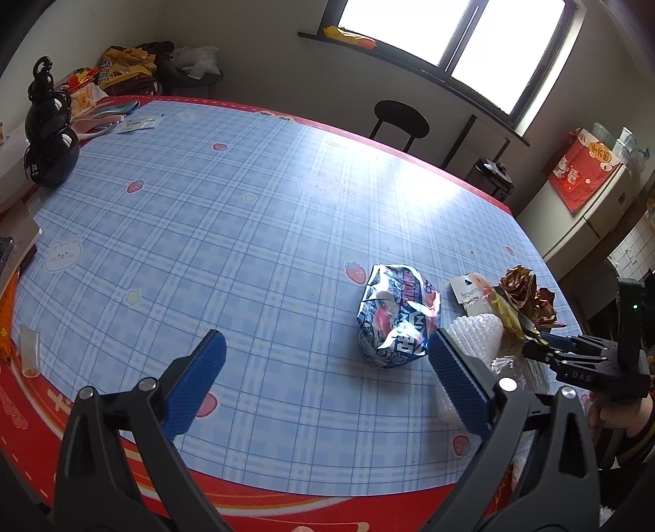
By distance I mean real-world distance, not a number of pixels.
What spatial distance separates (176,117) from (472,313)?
0.643 m

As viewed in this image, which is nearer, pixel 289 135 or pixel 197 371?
pixel 197 371

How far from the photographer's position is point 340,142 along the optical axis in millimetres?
491

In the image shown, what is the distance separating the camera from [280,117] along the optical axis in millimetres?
500

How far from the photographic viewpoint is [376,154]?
1.667 feet

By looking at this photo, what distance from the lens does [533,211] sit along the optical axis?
137.4 cm

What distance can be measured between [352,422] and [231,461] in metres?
0.107

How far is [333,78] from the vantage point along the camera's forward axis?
100.2cm

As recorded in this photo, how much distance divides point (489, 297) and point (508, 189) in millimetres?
1145

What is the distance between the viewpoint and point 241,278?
9.42 inches

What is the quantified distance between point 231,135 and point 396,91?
1.062 metres

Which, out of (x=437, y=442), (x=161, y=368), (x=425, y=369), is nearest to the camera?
(x=161, y=368)

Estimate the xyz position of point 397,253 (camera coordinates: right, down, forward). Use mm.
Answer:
(93, -11, 329)

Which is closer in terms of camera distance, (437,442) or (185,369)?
(185,369)

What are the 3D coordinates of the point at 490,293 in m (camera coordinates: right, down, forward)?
(0.248, 0.048, 0.326)

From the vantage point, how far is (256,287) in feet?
0.781

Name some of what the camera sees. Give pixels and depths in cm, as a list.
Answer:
- table (246, 213): 29.2 cm
- crumpled blue wrapper (395, 319): 23.7 cm

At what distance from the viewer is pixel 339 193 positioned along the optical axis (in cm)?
37.1
